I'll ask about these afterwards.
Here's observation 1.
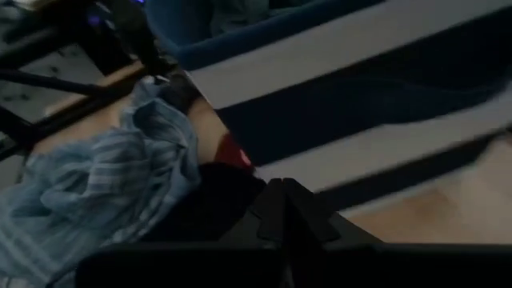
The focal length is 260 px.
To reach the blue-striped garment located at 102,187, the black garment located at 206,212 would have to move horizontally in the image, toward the left.
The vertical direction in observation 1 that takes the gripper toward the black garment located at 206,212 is down.
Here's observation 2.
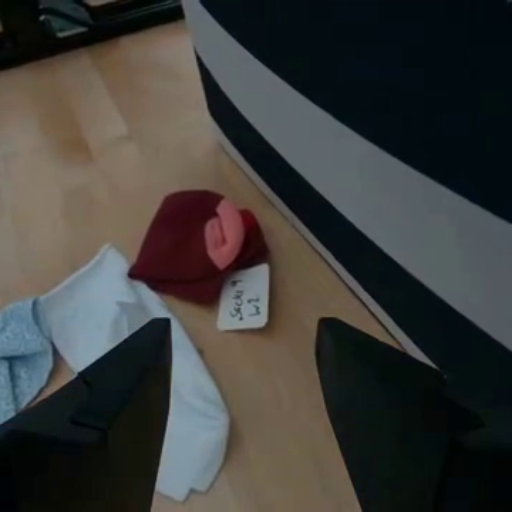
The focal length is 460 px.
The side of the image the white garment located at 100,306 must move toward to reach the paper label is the right.
